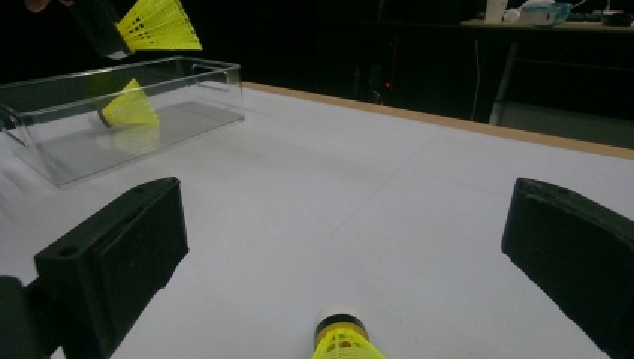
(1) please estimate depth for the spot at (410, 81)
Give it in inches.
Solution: Maybe 68.3 inches.
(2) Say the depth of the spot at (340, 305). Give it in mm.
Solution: About 193 millimeters.
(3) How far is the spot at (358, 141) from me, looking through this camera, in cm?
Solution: It's 40.5 centimeters away.
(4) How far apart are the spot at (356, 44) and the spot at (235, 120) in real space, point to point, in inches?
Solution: Around 53.8 inches, point to point.
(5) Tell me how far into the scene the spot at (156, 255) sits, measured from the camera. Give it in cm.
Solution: 7.4 centimeters from the camera.
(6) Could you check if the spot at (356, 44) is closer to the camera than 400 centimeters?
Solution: Yep.
